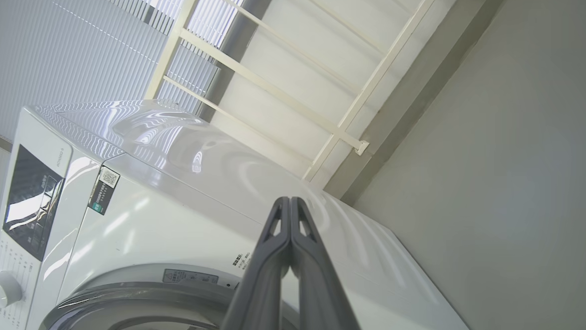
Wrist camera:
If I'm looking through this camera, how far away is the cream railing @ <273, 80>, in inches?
About 42.8 in from the camera.
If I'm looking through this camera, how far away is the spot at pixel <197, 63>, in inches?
About 40.3 in from the camera.
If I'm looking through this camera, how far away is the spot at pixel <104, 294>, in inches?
About 11.5 in from the camera.
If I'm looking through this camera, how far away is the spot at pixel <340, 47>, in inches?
About 42.0 in from the camera.
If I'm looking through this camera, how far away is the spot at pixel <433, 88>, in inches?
About 40.3 in from the camera.
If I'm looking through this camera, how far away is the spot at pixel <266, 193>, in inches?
About 17.7 in from the camera.
